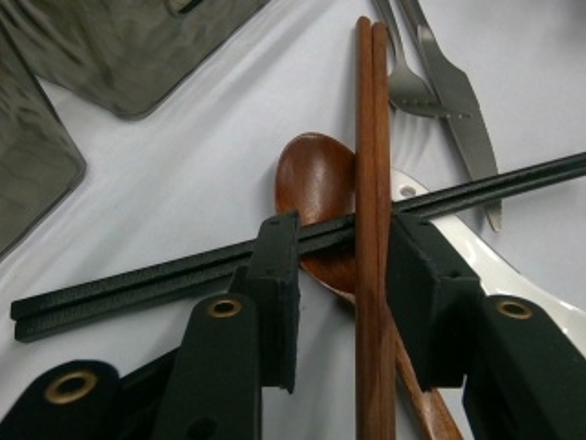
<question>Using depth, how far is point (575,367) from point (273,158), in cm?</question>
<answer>I get 13.8 cm.</answer>
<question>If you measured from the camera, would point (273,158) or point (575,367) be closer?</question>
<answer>The nearer one is point (575,367).</answer>
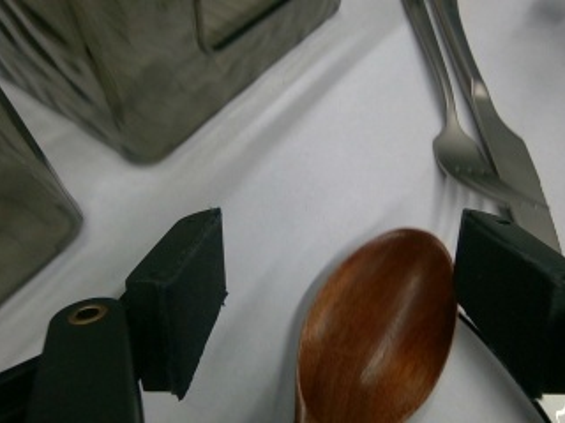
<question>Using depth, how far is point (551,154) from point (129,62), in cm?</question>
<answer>I get 18.6 cm.</answer>
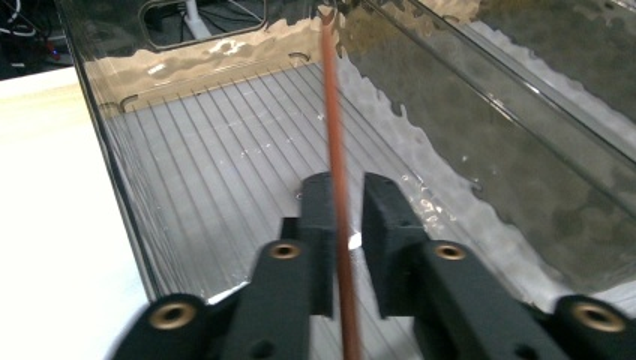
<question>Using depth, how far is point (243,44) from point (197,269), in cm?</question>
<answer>I get 16.6 cm.</answer>
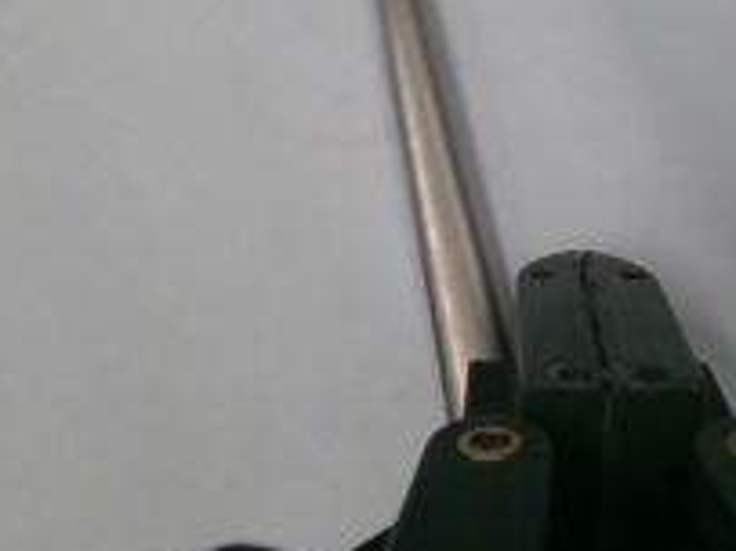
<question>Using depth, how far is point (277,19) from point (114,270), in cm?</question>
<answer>I get 4.4 cm.</answer>
